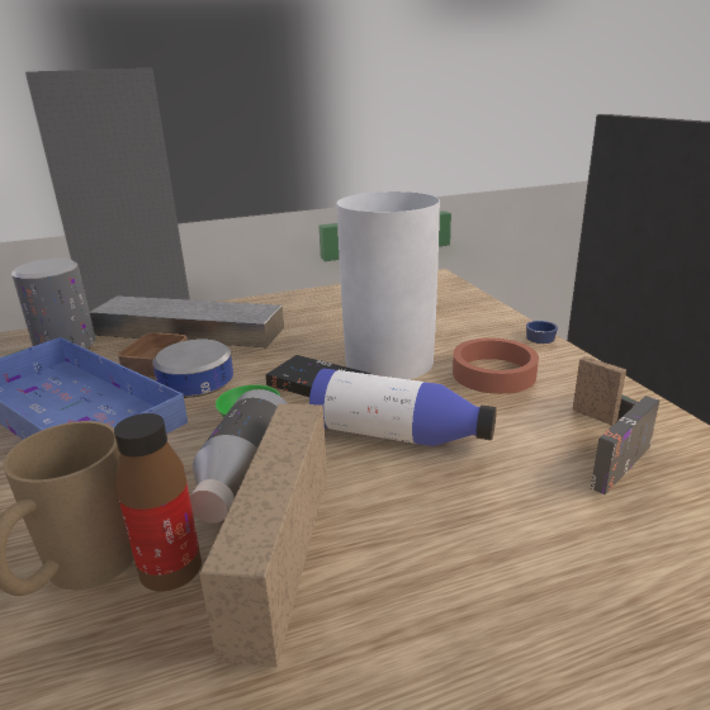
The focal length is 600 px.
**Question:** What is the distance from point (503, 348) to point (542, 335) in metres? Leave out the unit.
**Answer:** 0.070

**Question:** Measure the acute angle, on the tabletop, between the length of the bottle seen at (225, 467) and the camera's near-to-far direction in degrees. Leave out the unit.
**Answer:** 12

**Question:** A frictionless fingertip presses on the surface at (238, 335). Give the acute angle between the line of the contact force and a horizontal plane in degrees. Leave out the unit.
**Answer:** 0

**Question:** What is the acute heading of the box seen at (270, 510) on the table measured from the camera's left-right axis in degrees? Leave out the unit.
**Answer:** 83

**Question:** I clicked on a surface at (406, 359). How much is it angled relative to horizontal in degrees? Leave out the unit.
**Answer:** 88

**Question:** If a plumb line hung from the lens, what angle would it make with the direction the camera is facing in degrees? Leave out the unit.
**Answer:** 65

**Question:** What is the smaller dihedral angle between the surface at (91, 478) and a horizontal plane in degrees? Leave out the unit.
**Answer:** 89

